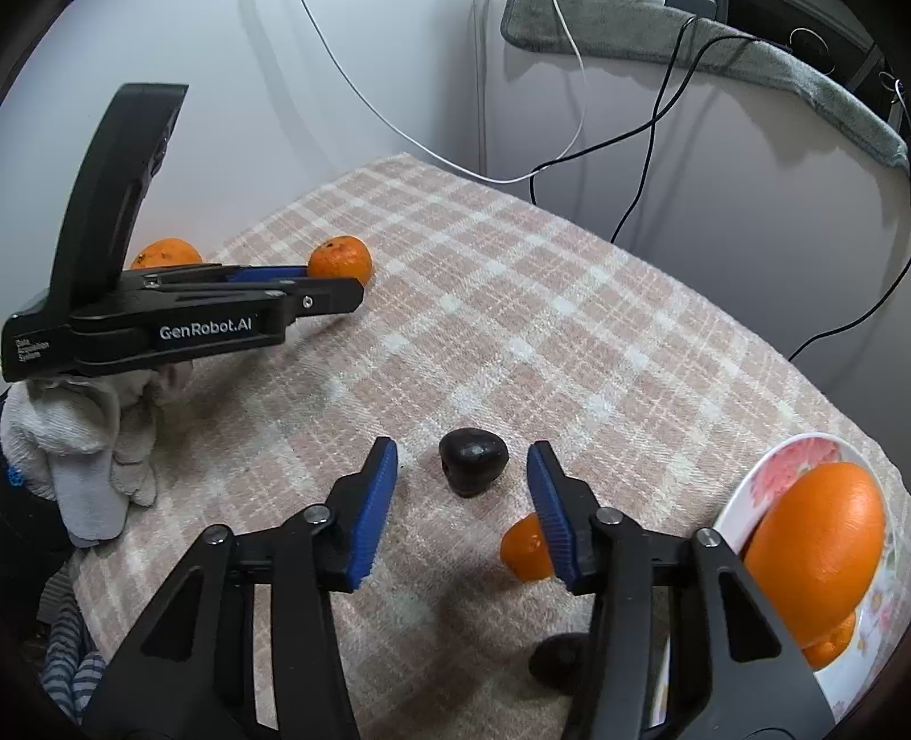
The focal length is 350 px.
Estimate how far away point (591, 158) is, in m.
0.331
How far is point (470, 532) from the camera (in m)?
0.123
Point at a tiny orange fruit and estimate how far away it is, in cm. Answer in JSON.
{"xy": [340, 255], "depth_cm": 18.1}
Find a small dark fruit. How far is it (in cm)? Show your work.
Position in the image: (472, 456)
Endpoints: (444, 473), (504, 442)
Size in pixels = sqrt((504 - 444)^2 + (473 - 442)^2) = 68 px
Physical size ≈ 2.5 cm
Depth = focal length * physical size / size in pixels = 350 * 2.5 / 68 = 12.9 cm
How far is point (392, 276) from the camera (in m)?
0.208
